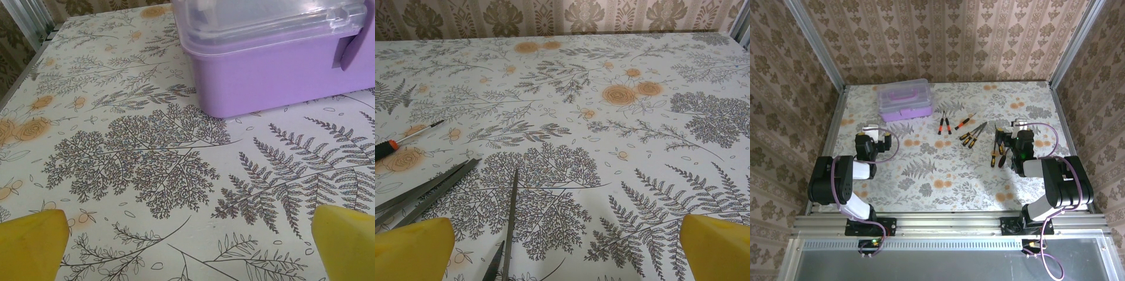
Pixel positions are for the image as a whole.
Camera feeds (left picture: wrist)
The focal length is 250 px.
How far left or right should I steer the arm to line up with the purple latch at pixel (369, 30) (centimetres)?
right 10.8 centimetres

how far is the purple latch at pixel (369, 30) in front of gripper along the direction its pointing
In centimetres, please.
8.8 centimetres

